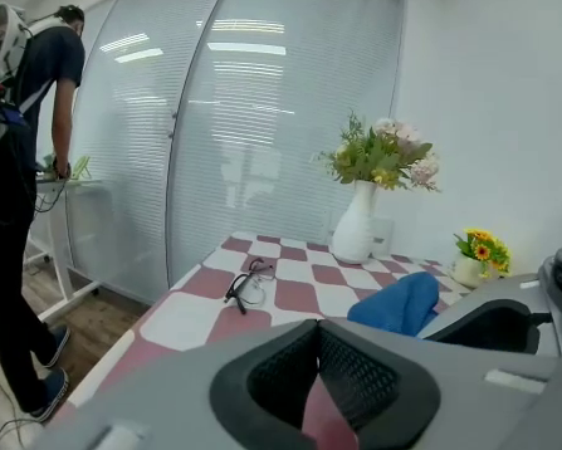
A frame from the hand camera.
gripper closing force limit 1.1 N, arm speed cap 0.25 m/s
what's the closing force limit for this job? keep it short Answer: 1.1 N
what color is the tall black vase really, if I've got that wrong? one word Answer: White
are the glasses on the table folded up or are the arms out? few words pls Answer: arms out, not folded
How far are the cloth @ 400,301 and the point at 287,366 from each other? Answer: 12.2 centimeters
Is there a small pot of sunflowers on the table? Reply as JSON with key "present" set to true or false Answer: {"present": true}
